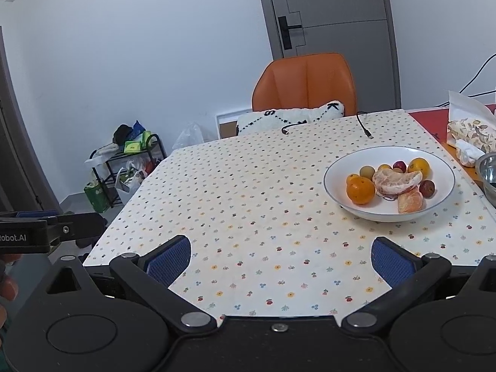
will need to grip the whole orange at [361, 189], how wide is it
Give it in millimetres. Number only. 41
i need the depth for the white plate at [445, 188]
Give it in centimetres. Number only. 37.3
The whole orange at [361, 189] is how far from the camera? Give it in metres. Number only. 0.402
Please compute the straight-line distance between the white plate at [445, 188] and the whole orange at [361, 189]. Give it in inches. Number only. 5.2
